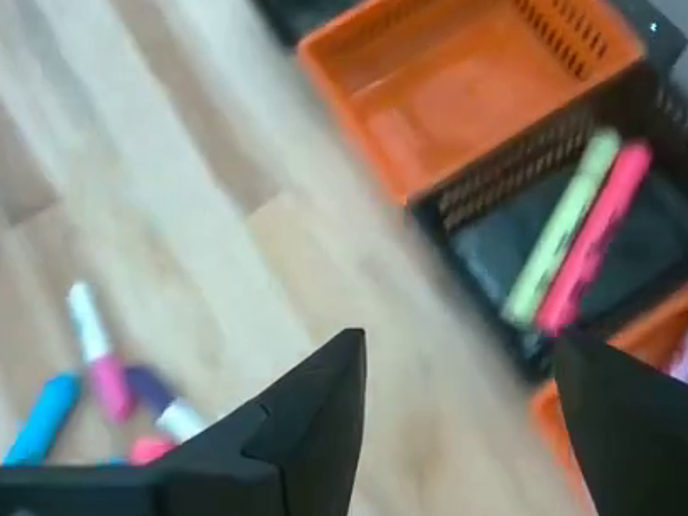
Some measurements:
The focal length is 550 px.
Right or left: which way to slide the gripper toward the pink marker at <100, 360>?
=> Left
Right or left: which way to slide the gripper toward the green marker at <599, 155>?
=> Right
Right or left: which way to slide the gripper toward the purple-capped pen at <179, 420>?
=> Left
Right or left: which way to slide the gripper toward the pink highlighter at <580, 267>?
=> Right
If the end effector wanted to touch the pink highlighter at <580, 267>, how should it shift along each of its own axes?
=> Right: 3.2 in / down: 2.2 in / forward: 7.0 in
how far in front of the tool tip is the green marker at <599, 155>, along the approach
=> 8.6 in
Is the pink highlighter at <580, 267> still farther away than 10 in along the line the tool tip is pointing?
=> No
